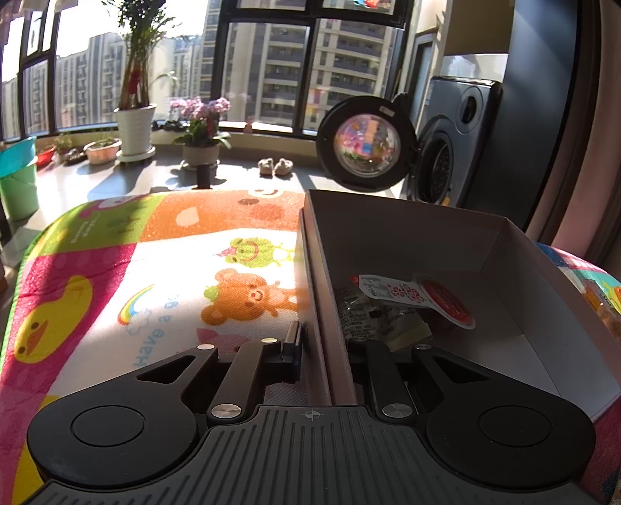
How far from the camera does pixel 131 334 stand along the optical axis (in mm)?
173

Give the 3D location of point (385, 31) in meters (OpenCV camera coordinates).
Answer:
(0.580, -1.745, 1.676)

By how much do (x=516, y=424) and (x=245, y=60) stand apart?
2.41 m

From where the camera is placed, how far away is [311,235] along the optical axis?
15.3cm

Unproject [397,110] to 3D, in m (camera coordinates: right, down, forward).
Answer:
(0.413, -0.704, 1.215)

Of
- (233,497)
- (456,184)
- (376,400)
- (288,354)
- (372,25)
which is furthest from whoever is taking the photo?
(372,25)

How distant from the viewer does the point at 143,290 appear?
22.0 centimetres

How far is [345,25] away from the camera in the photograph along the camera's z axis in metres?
1.64

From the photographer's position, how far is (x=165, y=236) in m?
0.29

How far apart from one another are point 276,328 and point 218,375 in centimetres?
9.9

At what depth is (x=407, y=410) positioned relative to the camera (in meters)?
0.06

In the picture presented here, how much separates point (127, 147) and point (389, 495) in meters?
2.29

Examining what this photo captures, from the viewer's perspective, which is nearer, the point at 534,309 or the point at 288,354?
the point at 288,354

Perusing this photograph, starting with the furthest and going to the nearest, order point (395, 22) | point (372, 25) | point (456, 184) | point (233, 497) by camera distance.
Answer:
point (372, 25)
point (395, 22)
point (456, 184)
point (233, 497)

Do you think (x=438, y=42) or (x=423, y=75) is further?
(x=423, y=75)

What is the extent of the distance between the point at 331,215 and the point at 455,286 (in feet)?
0.44

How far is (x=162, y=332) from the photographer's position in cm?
17.4

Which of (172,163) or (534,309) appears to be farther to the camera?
(172,163)

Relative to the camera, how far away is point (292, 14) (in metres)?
1.53

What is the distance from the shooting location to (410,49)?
1570mm

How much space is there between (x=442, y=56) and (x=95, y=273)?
162.4cm

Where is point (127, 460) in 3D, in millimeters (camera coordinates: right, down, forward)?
(-36, 40, 38)

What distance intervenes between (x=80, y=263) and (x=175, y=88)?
7.030 ft
